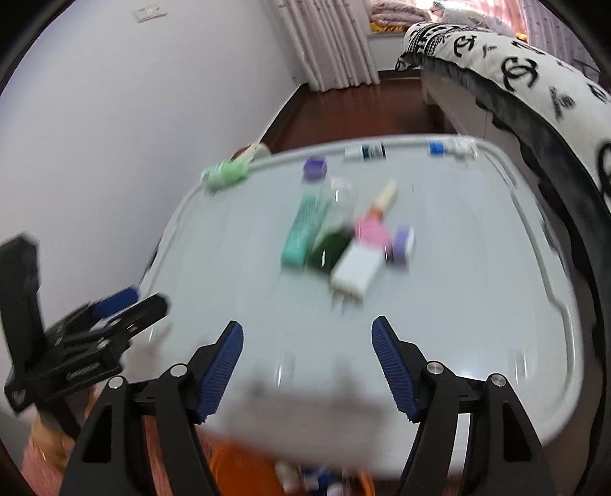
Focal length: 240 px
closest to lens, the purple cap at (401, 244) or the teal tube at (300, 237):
The purple cap.
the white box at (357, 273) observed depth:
0.22 m.
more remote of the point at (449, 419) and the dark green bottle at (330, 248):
The dark green bottle at (330, 248).
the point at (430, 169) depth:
0.29 m.
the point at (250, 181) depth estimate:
0.41 m.
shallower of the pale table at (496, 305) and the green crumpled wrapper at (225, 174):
The pale table.
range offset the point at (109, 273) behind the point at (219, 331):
0.20 m.
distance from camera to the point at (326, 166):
0.34 m.
